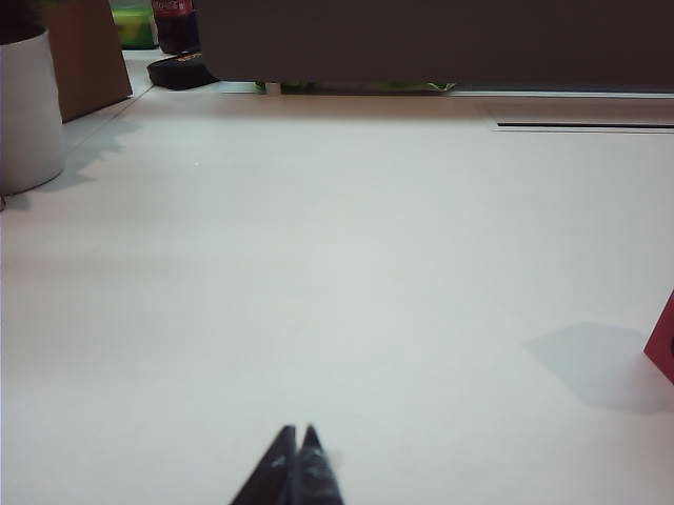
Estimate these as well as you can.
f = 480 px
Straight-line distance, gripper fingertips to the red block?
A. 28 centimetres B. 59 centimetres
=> A. 28 centimetres
